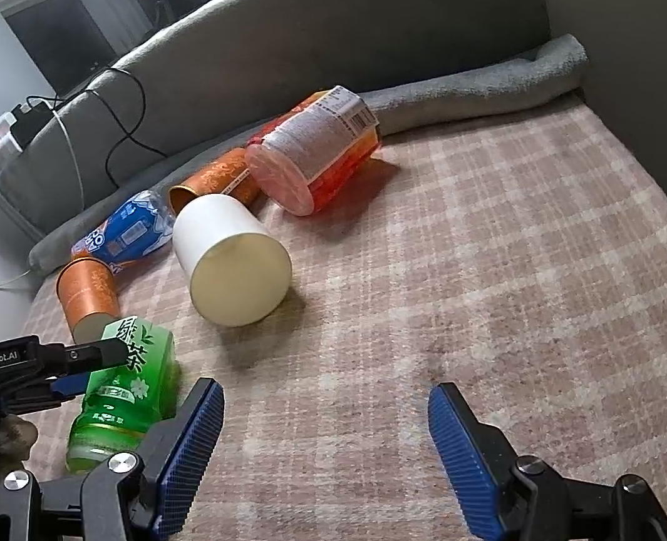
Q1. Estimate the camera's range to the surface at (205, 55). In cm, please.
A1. 36.0 centimetres.

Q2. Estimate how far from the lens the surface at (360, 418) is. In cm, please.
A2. 19.8 centimetres.

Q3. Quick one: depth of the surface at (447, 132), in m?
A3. 0.343 metres.

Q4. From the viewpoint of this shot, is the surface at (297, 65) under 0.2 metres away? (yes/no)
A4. No.

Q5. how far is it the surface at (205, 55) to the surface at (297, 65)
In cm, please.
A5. 10.2 centimetres.

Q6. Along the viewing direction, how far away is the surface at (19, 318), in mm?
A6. 528 millimetres.

